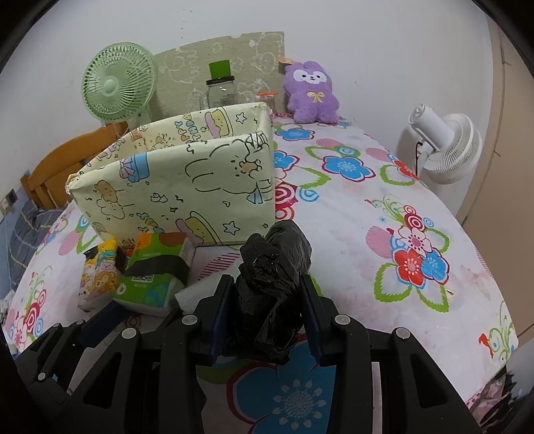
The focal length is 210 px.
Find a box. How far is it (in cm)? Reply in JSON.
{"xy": [156, 271], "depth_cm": 13.8}
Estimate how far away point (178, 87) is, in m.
0.493
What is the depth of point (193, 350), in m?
0.062
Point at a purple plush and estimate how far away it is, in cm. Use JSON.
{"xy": [306, 83], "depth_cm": 42.5}
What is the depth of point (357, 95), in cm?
52.6
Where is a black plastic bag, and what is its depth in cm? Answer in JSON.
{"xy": [266, 305], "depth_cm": 9.2}
